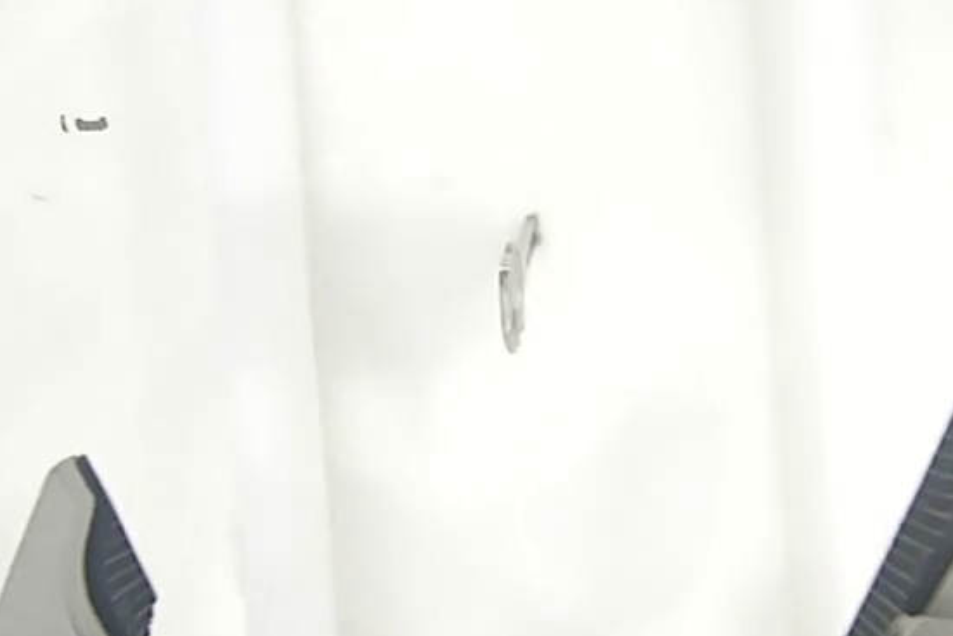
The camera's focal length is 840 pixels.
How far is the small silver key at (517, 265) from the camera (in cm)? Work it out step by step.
Real span ≈ 3.3 cm
Edges: (503, 342), (527, 214)
Apparent span = √((527 - 503)² + (342 - 214)²) = 130 px
Distance = focal length · real span / apparent span = 840 · 3.3 / 130 = 21.3 cm
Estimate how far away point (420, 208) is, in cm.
21.4
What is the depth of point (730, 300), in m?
0.22
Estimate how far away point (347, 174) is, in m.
0.21
